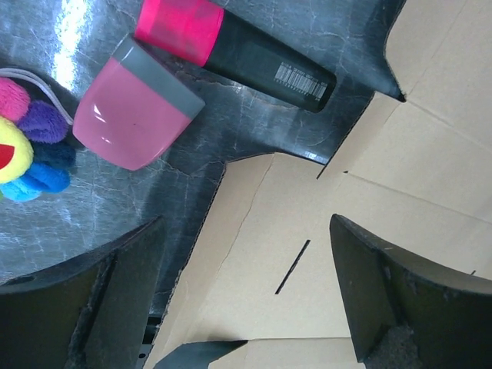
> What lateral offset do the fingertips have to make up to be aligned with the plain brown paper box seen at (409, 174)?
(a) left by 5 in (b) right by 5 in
b
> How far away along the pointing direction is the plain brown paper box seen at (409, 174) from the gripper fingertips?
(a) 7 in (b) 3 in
b
